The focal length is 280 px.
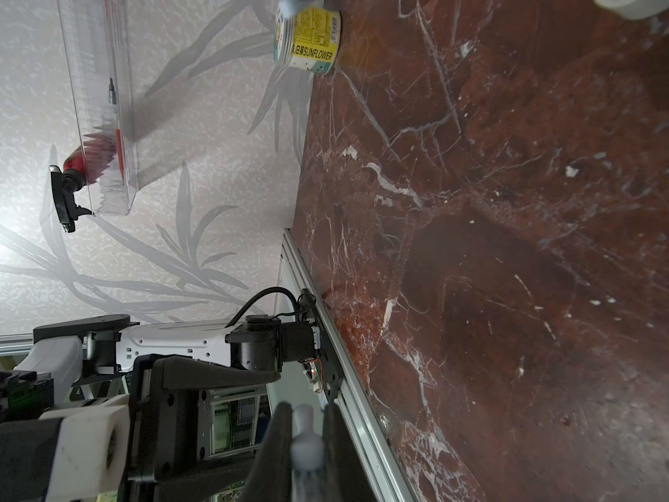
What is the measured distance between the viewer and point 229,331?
1.419 ft

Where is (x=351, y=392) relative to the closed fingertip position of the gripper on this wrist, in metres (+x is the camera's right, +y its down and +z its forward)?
(0.031, 0.135, 0.307)

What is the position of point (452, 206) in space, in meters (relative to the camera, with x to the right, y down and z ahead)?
(0.094, -0.034, 0.242)

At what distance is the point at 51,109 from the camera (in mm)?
450

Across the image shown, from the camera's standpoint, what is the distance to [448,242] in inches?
9.71

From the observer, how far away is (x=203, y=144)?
0.574 meters

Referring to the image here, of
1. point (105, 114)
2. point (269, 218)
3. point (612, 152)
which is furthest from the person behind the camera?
point (269, 218)

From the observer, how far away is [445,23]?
0.248 meters

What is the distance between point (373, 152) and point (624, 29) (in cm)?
21.8

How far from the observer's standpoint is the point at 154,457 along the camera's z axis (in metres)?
0.169

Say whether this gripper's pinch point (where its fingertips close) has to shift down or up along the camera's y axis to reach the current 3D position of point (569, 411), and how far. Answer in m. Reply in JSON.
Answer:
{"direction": "down", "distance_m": 0.031}

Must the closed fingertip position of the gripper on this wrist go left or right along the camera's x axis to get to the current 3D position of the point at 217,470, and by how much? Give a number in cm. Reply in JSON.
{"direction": "left", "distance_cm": 6.7}

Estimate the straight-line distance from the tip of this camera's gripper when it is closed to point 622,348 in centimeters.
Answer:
15.8

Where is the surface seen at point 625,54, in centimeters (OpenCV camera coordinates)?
(13.7, -8.7, 15.0)

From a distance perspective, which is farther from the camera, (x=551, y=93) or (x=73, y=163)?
(x=73, y=163)

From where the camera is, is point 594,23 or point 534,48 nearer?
point 594,23

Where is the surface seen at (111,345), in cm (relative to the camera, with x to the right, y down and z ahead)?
(-35.4, 13.9, 40.9)

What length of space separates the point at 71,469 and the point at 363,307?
0.304 meters

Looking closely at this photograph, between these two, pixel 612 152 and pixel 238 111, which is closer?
pixel 612 152

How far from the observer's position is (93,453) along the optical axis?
115 millimetres

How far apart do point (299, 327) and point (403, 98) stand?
350mm

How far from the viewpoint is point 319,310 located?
0.507 meters

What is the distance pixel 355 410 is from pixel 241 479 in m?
0.239

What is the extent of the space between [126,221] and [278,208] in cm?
34.5

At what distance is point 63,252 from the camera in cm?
56.6

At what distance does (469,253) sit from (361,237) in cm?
16.3

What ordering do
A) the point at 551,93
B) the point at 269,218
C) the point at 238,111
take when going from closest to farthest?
the point at 551,93, the point at 238,111, the point at 269,218
